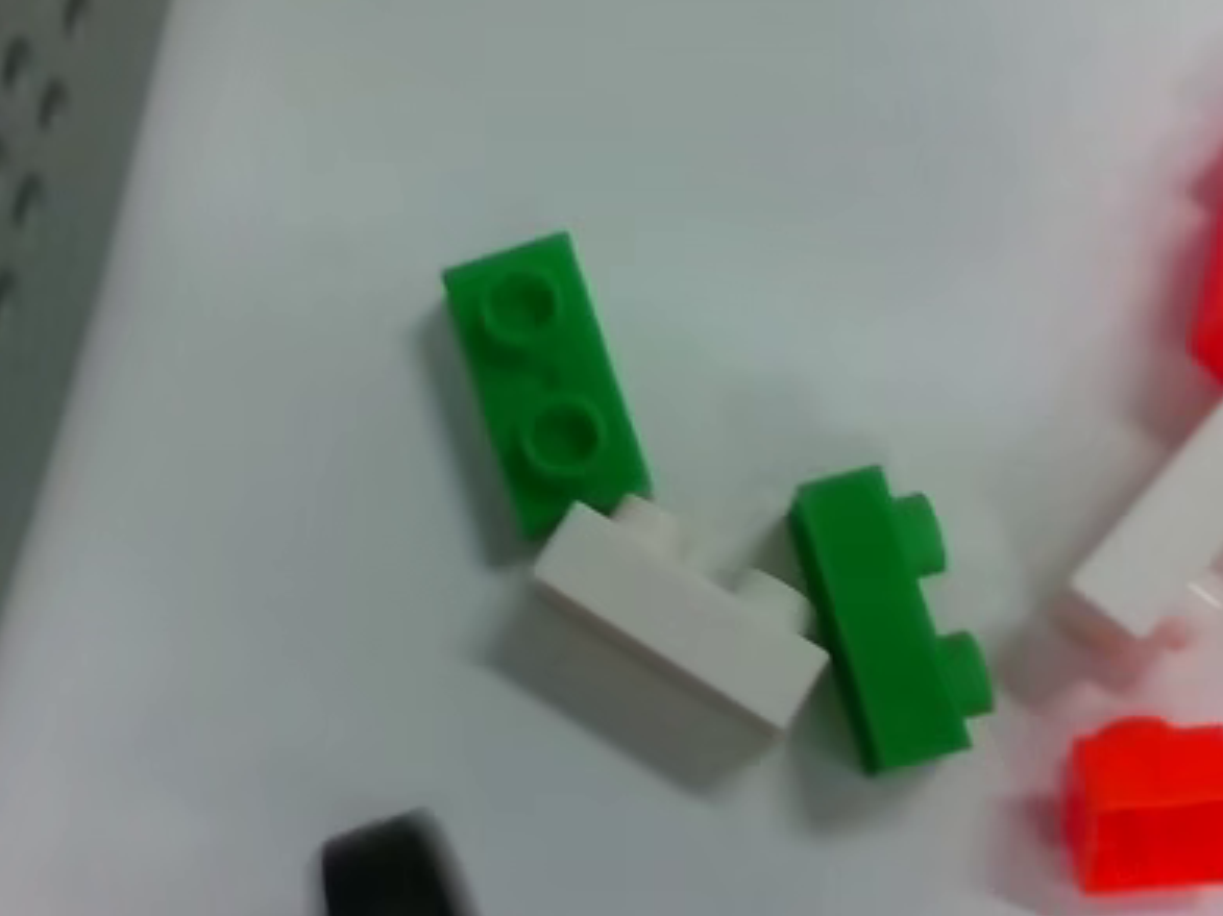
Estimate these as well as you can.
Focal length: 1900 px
The width across the green block at (564, 442) works out to 16 mm.
The camera depth at the green block at (564, 442) is 217 mm.
Measured in 3D, the distance from the green block at (564, 442) to the white block at (620, 573) is 19 mm.
Looking through the camera, the white block at (620, 573) is about 207 mm away.
Along its longest axis, the green block at (564, 442) measures 31 mm.
